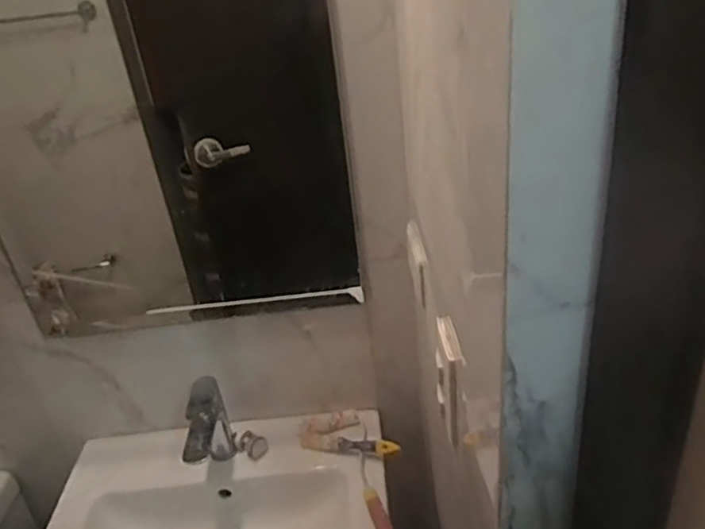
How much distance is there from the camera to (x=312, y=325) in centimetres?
107.4

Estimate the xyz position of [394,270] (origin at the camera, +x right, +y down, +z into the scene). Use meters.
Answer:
(0.069, 0.010, 1.000)

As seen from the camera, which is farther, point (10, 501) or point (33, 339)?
point (10, 501)

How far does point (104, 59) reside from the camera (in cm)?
210.7

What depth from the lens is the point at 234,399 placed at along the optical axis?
111.2cm

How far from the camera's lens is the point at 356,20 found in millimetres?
824

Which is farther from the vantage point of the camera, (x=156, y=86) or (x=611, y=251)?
(x=156, y=86)

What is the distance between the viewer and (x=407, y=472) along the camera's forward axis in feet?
3.822

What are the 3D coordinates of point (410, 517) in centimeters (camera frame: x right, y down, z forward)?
(10.8, 47.5, 116.0)

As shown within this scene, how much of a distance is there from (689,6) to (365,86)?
2.084 feet

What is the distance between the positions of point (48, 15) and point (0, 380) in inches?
49.58

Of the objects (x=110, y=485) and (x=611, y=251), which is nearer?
(x=611, y=251)

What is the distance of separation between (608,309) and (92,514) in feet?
3.160

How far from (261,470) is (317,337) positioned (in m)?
0.259

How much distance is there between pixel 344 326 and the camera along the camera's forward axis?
1.070 m

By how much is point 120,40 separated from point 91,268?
3.035ft

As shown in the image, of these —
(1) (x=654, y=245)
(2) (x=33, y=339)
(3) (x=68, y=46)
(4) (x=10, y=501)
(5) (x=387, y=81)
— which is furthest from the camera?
(3) (x=68, y=46)

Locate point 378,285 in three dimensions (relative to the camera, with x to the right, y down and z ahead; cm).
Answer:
(4.2, 3.4, 101.0)

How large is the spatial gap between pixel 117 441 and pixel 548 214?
105.6 centimetres

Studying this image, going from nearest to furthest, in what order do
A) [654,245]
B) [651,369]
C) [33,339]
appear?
1. [654,245]
2. [651,369]
3. [33,339]

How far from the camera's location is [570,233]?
0.334m

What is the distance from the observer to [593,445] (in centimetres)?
41.0

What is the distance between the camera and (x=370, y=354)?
3.609ft
